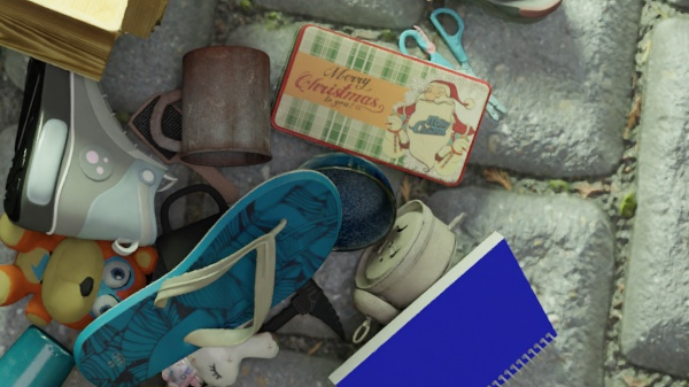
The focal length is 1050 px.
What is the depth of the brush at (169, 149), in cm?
106.9
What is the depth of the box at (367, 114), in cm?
106.2
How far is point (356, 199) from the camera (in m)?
1.014
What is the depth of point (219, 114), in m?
0.988
